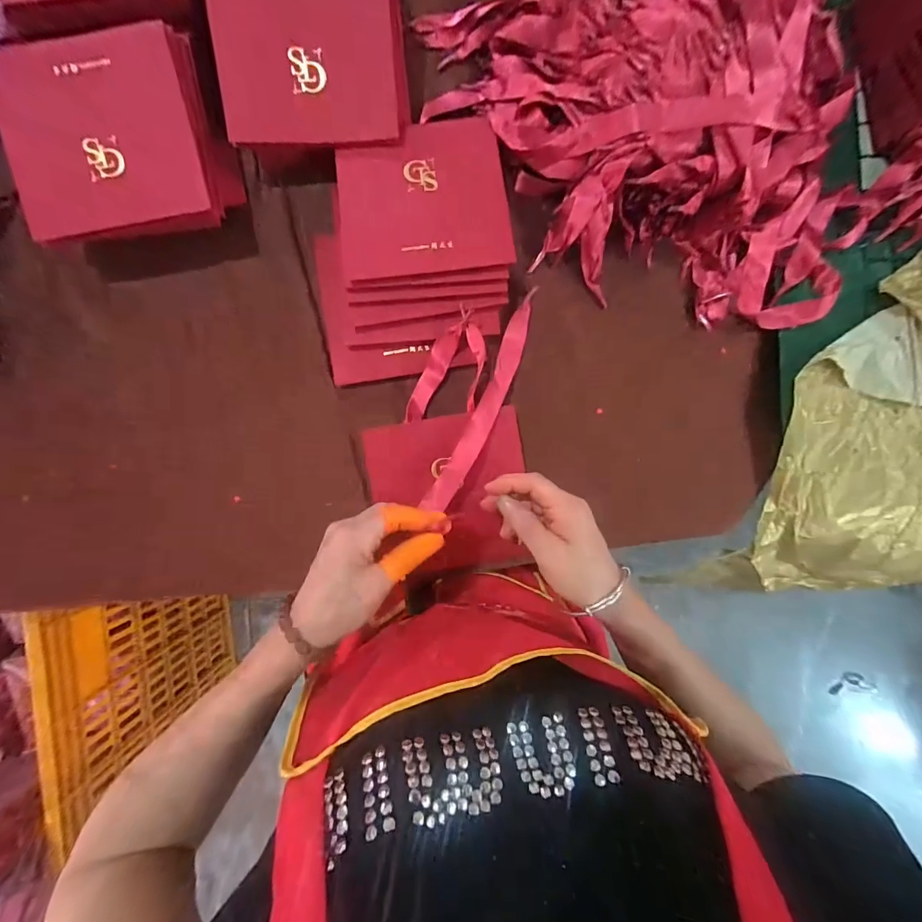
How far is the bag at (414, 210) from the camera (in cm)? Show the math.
Edges: (338, 211), (506, 194)
Real size ≈ 14.2 cm
Apparent size = √((506 − 338)² + (211 − 194)²) = 169 px
Focal length ≈ 410 px
Distance = focal length × real size ÷ apparent size = 410 × 14.2 ÷ 169 = 34.4 cm
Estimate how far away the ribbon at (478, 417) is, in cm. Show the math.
Edges: (535, 288), (426, 510)
Real size ≈ 21.7 cm
Apparent size = √((535 − 426)² + (510 − 288)²) = 247 px
Distance = focal length × real size ÷ apparent size = 410 × 21.7 ÷ 247 = 36.0 cm
